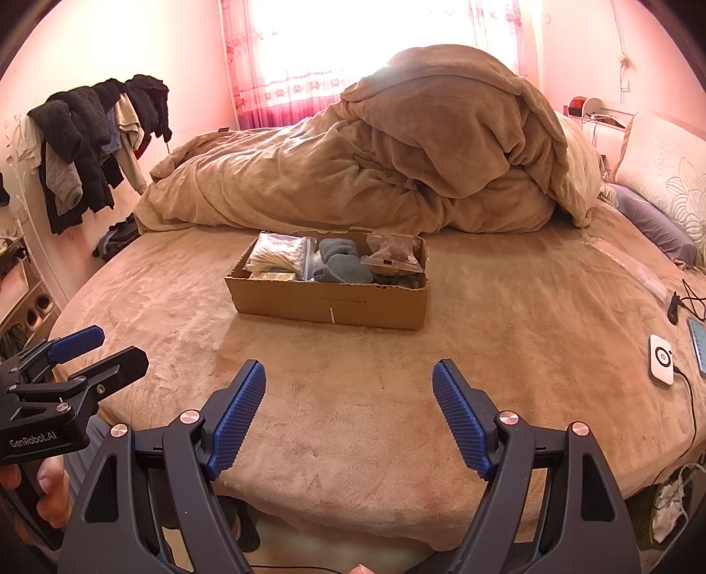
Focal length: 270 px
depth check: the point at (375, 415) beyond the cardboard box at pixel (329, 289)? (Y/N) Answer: N
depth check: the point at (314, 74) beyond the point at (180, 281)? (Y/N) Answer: Y
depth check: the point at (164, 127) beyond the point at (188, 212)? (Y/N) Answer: Y
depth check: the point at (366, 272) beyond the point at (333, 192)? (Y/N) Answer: N
